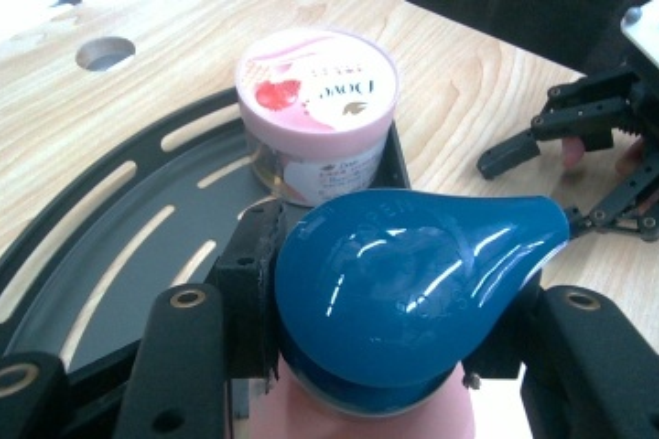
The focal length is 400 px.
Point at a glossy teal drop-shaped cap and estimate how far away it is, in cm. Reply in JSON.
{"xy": [405, 266], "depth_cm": 7.4}
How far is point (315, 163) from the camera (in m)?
0.226
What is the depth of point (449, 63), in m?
0.362
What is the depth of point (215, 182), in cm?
27.4
